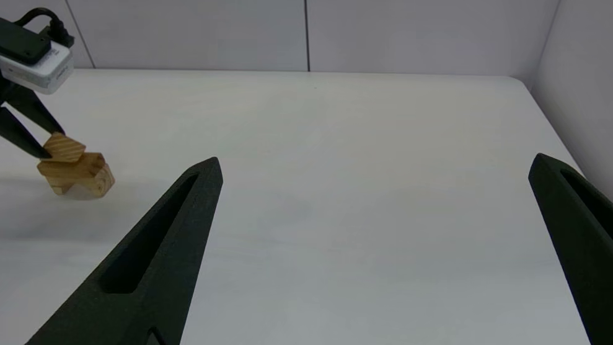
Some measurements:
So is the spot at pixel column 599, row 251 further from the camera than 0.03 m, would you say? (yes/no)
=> Yes
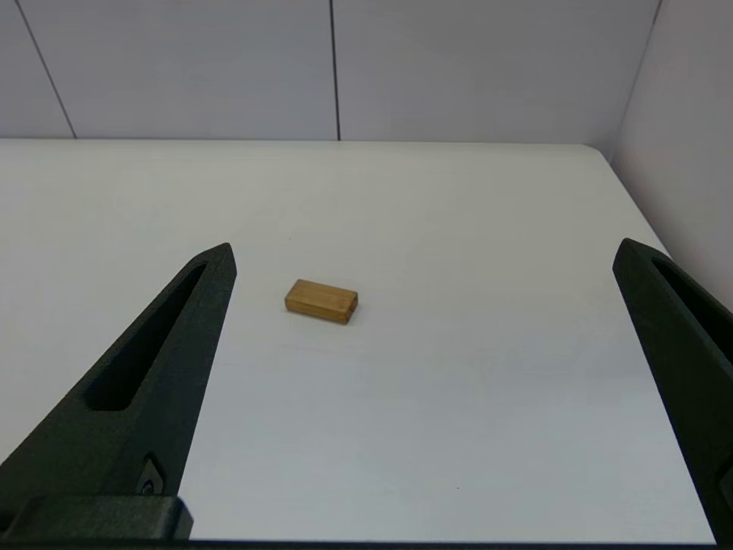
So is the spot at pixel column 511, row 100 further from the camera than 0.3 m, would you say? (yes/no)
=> Yes
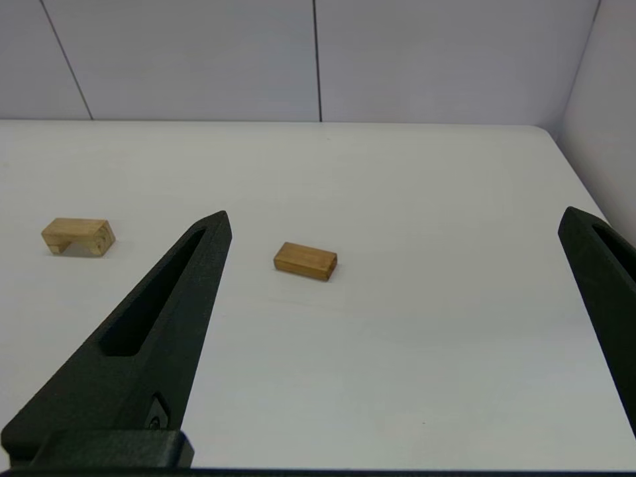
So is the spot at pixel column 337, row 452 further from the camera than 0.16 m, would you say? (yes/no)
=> Yes
